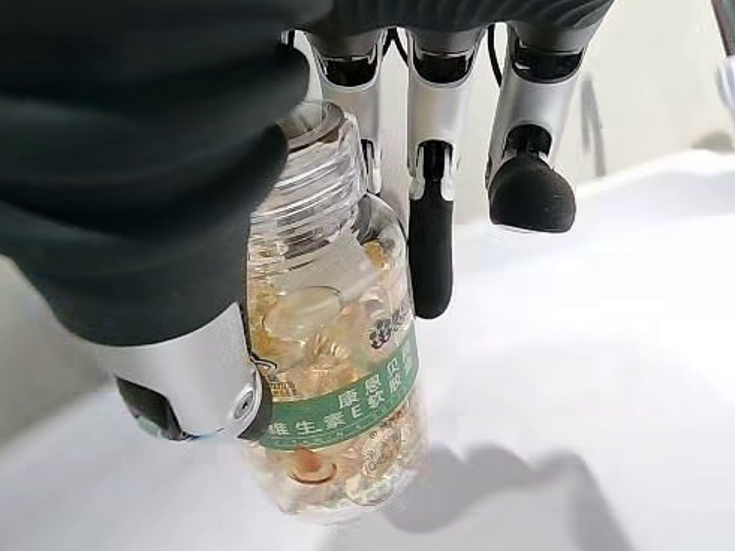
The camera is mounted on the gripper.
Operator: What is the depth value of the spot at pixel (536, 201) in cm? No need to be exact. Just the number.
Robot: 9
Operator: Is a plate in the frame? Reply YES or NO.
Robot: NO
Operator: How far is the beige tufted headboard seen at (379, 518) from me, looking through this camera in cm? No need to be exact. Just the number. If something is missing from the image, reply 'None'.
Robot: None
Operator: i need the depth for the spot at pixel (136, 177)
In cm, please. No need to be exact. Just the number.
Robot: 4
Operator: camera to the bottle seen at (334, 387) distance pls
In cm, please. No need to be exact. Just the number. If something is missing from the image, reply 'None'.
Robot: 10
